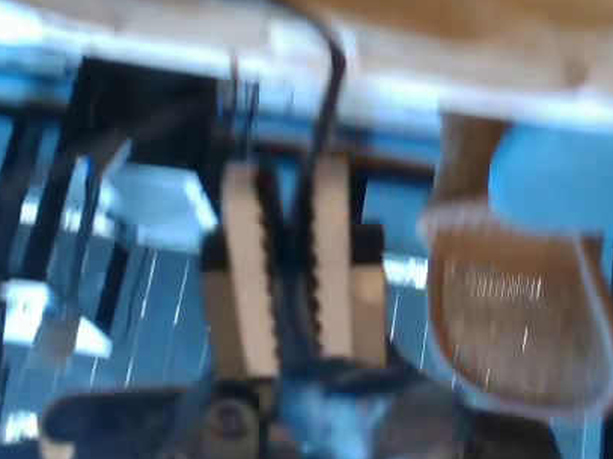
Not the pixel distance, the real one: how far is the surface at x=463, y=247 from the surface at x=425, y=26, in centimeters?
173.2
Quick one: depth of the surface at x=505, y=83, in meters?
0.639
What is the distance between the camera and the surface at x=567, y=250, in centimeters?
233.8
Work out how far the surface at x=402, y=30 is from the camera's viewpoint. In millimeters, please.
623
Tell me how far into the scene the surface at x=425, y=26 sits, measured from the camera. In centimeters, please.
61.4
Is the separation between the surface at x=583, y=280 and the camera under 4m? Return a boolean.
true
